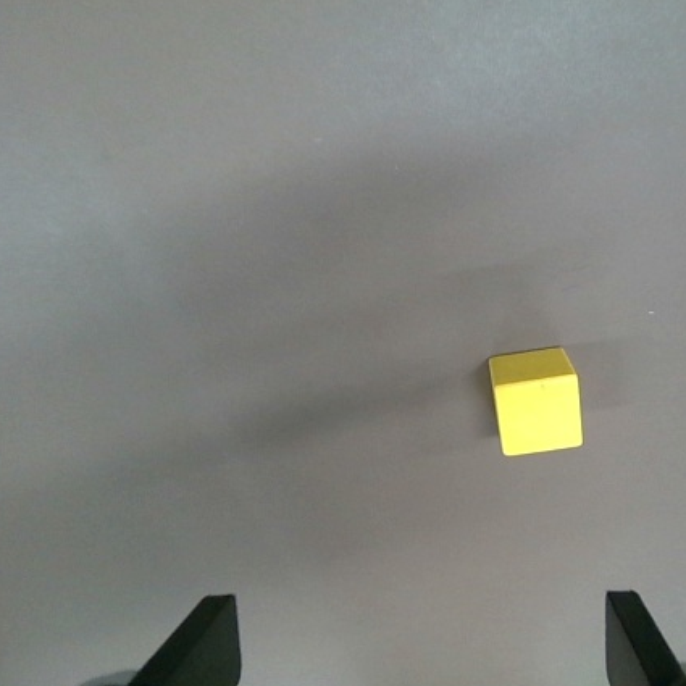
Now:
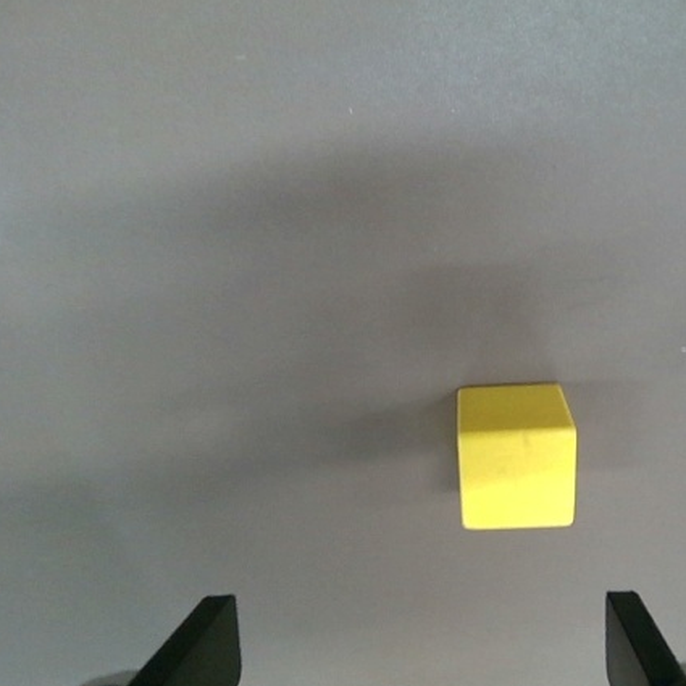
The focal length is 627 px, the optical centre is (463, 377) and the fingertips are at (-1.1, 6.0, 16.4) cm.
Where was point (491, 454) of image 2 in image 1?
[518, 397]
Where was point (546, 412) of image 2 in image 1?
[554, 366]
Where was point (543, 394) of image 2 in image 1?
[551, 355]
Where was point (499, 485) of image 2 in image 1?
[526, 419]
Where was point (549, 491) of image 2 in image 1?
[563, 421]
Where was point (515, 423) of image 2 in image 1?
[533, 375]
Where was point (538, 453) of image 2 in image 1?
[552, 393]
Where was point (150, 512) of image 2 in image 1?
[260, 469]
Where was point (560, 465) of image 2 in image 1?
[569, 401]
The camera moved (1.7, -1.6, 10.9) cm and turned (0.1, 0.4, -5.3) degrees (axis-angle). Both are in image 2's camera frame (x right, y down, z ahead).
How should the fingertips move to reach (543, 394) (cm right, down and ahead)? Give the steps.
In image 1: (551, 355)
Lens distortion: small
Corrected for the turn = (551, 355) rotated by (-0.1, -0.4, 5.3) degrees = (548, 364)
Shift in y = 364 − 394 = -30 px
Pixels from centre = 364 − 377 = -13 px
Depth = (focal length × move down − pixels from centre × move ahead) ÷ shift = (627 × (-1.6) − (-13) × 10.9) ÷ (-30) = (-1003.2 − (-141.7)) ÷ (-30) = -861.5 ÷ (-30) = 28.7 cm
Right of the camera = (x − centre x) × depth ÷ focal length = (543 − 463) × 28.7 ÷ 627 = 3.7 cm
Down from the camera = (y − centre y) × depth ÷ focal length = (394 − 377) × 28.7 ÷ 627 = 0.8 cm
Offset = (right, down, depth) − fingertips = (3.7, 0.8, 28.7) − (-1.1, 6.0, 16.4) = (4.8, -5.2, 12.3) cm
Between the fingers? no
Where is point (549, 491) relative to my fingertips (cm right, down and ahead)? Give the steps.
In image 1: (563, 421)
Lens distortion: small
Corrected for the turn = (563, 421) rotated by (-0.1, -0.4, 5.3) degrees = (554, 431)
Shift in y = 431 − 491 = -60 px
Pixels from centre = 431 − 377 = 54 px
Depth = (focal length × move down − pixels from centre × move ahead) ÷ shift = (627 × (-1.6) − 54 × 10.9) ÷ (-60) = (-1003.2 − 588.6) ÷ (-60) = -1591.8 ÷ (-60) = 26.5 cm
Right of the camera = (x − centre x) × depth ÷ focal length = (549 − 463) × 26.5 ÷ 627 = 3.6 cm
Down from the camera = (y − centre y) × depth ÷ focal length = (491 − 377) × 26.5 ÷ 627 = 4.8 cm
Offset = (right, down, depth) − fingertips = (3.6, 4.8, 26.5) − (-1.1, 6.0, 16.4) = (4.7, -1.2, 10.1) cm
Between the fingers? no
